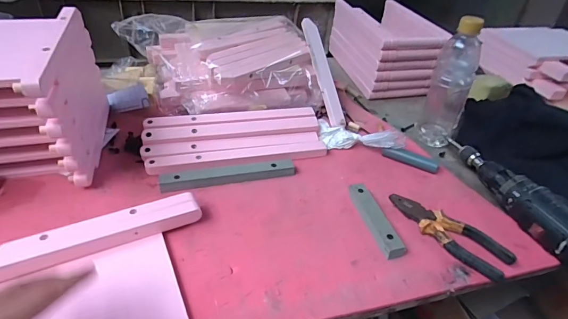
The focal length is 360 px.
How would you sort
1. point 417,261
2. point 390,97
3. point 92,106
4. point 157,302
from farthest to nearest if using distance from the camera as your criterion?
point 390,97
point 92,106
point 417,261
point 157,302

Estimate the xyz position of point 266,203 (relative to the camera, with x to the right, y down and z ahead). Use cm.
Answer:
(-2.2, 5.5, 44.7)

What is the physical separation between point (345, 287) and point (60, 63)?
381mm

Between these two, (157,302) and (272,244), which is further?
(272,244)

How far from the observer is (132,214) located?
38.8 centimetres

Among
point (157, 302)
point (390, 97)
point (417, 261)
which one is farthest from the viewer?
point (390, 97)

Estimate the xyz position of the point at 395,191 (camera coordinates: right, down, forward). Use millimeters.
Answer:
(149, 42, 475)

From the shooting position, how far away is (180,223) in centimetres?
39.8

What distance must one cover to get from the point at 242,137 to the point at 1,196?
0.303m

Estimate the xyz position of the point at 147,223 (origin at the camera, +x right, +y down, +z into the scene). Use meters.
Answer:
(-0.148, 0.069, 0.386)

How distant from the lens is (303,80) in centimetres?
58.9

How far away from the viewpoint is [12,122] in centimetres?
47.2

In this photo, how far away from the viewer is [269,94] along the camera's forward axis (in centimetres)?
55.2

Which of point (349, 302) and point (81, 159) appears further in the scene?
point (81, 159)

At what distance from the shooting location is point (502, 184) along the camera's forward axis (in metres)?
0.445

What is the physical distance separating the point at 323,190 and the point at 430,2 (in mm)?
1775

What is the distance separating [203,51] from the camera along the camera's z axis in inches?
22.21

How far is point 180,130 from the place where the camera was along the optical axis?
0.500 meters

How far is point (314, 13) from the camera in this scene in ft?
2.919

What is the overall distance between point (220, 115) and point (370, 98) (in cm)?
29.9

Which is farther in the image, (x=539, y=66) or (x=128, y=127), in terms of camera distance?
(x=539, y=66)

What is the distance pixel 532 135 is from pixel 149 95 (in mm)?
584

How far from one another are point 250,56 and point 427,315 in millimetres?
532
